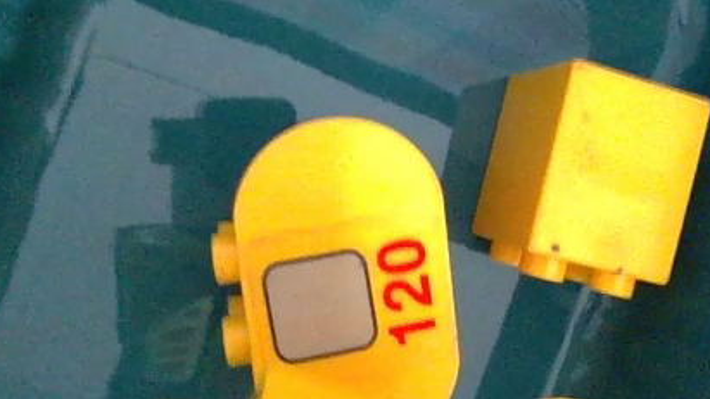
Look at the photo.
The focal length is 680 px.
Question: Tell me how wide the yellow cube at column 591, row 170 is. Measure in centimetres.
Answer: My estimate is 4.2 centimetres.

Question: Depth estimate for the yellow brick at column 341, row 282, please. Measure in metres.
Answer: Its depth is about 0.118 metres.

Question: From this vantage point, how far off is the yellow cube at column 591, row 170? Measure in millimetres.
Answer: That's 131 millimetres.

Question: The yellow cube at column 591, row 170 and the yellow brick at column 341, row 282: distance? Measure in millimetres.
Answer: About 53 millimetres apart.

